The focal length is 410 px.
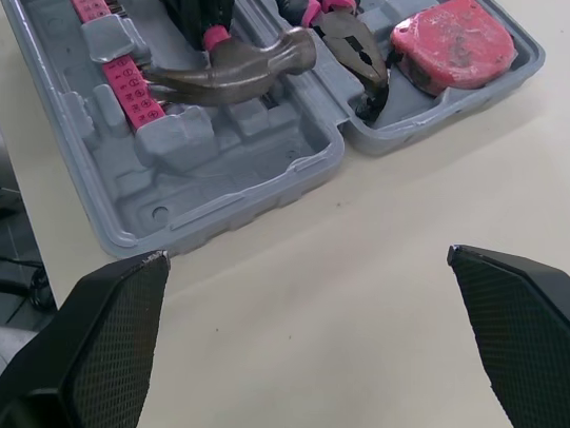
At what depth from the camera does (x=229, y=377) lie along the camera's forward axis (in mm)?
167

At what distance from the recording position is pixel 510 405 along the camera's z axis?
7.9 centimetres

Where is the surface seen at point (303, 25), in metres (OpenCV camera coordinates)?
(0.010, -0.106, 0.237)

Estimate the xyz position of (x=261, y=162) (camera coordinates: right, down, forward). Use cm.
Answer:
(-1.2, -2.5, 20.2)

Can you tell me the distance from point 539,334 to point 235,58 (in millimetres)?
152

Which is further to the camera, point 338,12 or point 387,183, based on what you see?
point 338,12

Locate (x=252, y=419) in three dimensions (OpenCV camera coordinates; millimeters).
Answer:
(-13, 81, 162)

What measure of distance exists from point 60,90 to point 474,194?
0.219m

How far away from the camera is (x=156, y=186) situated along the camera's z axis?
19.2 centimetres

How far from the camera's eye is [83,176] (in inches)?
7.18

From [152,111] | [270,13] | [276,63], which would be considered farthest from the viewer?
[270,13]

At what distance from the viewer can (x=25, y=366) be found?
0.188 ft

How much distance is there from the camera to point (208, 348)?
0.171m

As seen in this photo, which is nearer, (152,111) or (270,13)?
(152,111)

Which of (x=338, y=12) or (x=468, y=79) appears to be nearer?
(x=468, y=79)

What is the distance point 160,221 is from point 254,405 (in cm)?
8.8

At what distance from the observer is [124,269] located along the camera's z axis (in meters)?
0.080

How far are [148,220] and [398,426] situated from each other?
137mm

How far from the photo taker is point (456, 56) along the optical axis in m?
0.223

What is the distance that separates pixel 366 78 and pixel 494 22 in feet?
0.271

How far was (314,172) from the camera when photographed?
0.190 meters

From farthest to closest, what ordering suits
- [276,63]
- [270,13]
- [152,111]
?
[270,13] > [152,111] > [276,63]

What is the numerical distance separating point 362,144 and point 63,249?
151 mm
